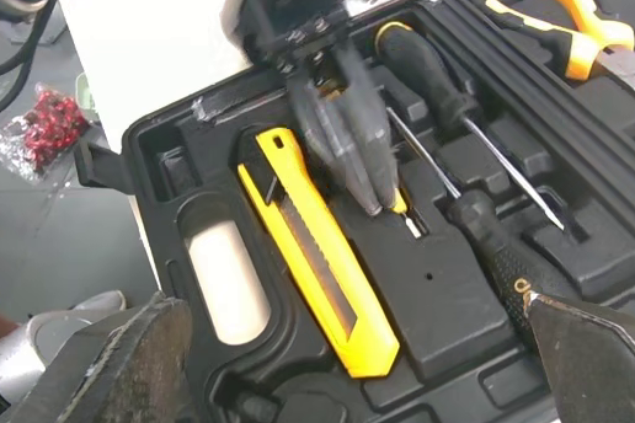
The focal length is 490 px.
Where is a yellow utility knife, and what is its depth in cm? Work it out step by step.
Location: (292, 208)
Opposite edges: (289, 267), (345, 239)
Size in the image = √((345 - 289)² + (267 - 239)²) = 63 px
True size ≈ 2.7 cm
Distance = focal length · true size / size in the image = 490 · 2.7 / 63 = 21.0 cm
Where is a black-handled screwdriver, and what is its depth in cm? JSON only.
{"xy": [404, 51], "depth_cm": 25.5}
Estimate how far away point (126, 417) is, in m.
0.068
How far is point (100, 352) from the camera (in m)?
0.069
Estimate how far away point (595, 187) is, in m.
0.195
